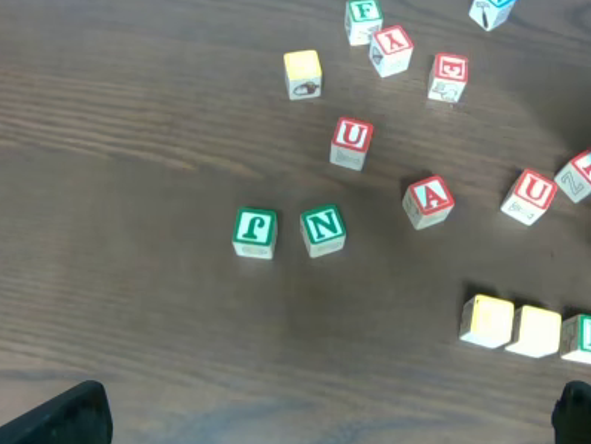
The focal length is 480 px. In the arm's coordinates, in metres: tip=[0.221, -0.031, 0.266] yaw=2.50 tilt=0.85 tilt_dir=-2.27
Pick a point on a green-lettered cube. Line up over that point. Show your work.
Green-lettered cube: pixel (257, 223)
Spot straight below the gripper: (300, 431)
Gap right in the picture ≈ -0.038 m
Gap up in the picture ≈ 0.150 m
Picture right, in the arm's axes = (cos(yaw), sin(yaw)) = (cos(2.50), sin(2.50)) = (-0.801, 0.598)
Picture up, in the arm's axes = (-sin(yaw), cos(yaw)) = (-0.598, -0.801)
Move = gap right × picture right + gap up × picture up = -0.038 × (-0.801, 0.598) + 0.150 × (-0.598, -0.801) = (-0.059, -0.143) m
Target = tip + move = (0.221, -0.031) + (-0.059, -0.143) = (0.162, -0.174) m
Distance to move = √((-0.059)² + (-0.143)²) = 0.155 m
Lined up before moving (within 0.02 m)? 0.155 ≥ 0.02, so no
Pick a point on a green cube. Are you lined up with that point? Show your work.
Green cube: pixel (590, 333)
Spot straight below the gripper: (300, 431)
Gap right in the picture ≈ 0.212 m
Gap up in the picture ≈ 0.069 m
Picture right, in the arm's axes = (cos(yaw), sin(yaw)) = (cos(2.50), sin(2.50)) = (-0.801, 0.598)
Picture up, in the arm's axes = (-sin(yaw), cos(yaw)) = (-0.598, -0.801)
Move = gap right × picture right + gap up × picture up = 0.212 × (-0.801, 0.598) + 0.069 × (-0.598, -0.801) = (-0.211, 0.072) m
Target = tip + move = (0.221, -0.031) + (-0.211, 0.072) = (0.010, 0.041) m
Distance to move = √((-0.211)² + 0.072²) = 0.223 m
Lined up (within 0.02 m)? 0.223 ≥ 0.02, so no
